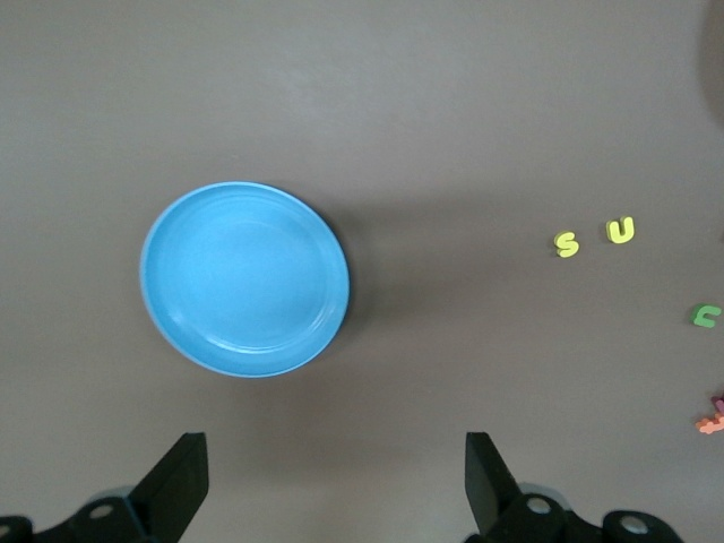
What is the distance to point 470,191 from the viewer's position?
1.386 ft

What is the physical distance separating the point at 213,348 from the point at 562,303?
367mm

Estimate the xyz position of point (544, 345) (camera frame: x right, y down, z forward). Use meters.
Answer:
(0.194, 0.075, 0.472)

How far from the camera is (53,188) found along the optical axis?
41.5 centimetres

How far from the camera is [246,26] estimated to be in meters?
0.379

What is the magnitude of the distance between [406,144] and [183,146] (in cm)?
20.8

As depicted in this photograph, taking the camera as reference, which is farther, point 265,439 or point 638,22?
point 265,439

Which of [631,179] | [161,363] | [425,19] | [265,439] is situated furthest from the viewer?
[265,439]

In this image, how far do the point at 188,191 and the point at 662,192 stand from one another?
461 millimetres

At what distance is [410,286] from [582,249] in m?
0.178

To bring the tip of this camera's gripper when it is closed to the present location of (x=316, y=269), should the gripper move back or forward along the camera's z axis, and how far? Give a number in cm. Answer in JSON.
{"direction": "forward", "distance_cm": 27.1}

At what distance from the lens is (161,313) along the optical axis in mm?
431

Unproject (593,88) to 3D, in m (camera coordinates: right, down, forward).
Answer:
(0.208, -0.172, 0.397)

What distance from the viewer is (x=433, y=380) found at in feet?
1.582

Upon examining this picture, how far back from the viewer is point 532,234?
0.436 meters

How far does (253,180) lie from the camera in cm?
41.6

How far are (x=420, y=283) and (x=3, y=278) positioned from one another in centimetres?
42.2

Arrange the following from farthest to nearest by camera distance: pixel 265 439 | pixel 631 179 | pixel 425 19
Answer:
pixel 265 439 → pixel 631 179 → pixel 425 19

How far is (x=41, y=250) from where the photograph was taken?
433 mm

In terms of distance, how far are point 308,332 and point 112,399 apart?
23.8 cm

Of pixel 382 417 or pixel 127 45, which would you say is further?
pixel 382 417

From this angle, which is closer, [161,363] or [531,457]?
[161,363]

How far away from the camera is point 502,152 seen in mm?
412

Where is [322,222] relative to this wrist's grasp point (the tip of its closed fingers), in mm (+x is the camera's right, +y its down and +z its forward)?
(-29, -112, 237)

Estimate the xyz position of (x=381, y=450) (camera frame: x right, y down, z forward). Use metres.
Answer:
(0.019, 0.202, 0.508)

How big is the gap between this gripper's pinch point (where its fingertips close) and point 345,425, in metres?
0.350

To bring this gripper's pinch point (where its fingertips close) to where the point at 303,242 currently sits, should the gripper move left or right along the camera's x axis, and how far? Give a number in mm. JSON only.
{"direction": "left", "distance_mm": 50}
